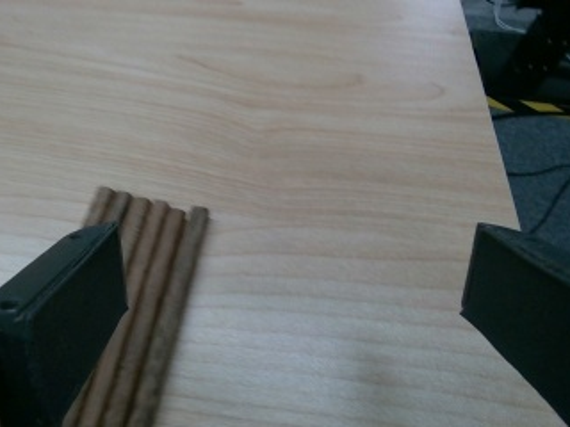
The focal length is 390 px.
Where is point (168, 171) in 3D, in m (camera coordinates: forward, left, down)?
(0.163, 0.050, -0.018)

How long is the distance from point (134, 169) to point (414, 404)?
0.137 meters

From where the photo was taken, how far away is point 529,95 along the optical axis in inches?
43.01

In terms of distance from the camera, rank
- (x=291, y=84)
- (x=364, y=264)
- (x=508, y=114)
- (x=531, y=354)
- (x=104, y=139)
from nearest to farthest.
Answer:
(x=531, y=354)
(x=364, y=264)
(x=104, y=139)
(x=291, y=84)
(x=508, y=114)

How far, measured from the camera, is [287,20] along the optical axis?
229mm

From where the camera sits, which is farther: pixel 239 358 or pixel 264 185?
pixel 264 185

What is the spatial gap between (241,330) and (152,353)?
30 millimetres

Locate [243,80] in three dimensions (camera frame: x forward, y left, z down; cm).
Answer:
(19.7, 2.2, -6.8)

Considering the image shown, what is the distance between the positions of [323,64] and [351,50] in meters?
0.022

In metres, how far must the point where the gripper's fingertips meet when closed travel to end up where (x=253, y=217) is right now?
0.044

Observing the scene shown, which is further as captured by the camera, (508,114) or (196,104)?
(508,114)

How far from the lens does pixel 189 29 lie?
217 millimetres

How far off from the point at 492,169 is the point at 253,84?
0.391ft

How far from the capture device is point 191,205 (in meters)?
0.155

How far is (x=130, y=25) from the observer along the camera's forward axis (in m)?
0.216

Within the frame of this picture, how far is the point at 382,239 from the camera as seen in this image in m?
0.155

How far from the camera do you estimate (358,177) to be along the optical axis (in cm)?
17.0

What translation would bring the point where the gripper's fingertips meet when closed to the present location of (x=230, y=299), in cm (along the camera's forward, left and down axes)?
(2.3, 2.0, 2.4)

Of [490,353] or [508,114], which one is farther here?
[508,114]

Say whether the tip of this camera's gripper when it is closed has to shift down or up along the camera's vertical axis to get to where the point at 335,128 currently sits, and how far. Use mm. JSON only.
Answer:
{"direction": "up", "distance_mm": 46}

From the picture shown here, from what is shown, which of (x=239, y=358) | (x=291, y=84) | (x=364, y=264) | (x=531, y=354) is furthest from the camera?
(x=291, y=84)

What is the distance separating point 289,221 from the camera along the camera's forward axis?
0.509ft

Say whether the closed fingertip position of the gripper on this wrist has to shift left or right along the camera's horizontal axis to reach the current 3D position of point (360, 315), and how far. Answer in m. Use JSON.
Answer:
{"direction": "right", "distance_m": 0.025}

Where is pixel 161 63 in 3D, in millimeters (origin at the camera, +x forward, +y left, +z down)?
(200, 66, -80)

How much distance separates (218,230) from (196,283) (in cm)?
2.3

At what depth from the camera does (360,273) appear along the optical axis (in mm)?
146

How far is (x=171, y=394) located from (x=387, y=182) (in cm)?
11.7
